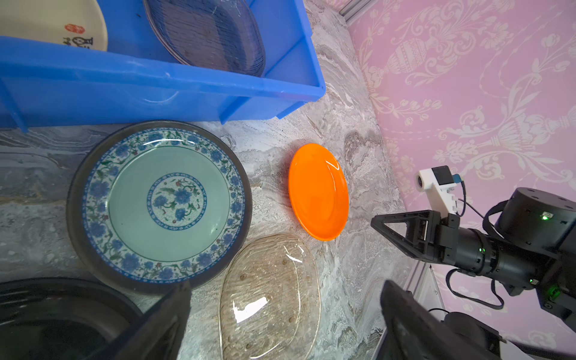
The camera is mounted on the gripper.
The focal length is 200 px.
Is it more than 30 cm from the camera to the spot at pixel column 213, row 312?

Nope

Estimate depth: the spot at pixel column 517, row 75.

45.3 cm

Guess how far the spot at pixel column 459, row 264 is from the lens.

28.6 cm

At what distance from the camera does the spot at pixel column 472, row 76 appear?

50.1 cm

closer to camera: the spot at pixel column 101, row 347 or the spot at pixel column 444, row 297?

The spot at pixel column 101, row 347

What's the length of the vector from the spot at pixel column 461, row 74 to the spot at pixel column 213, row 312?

71.1 cm

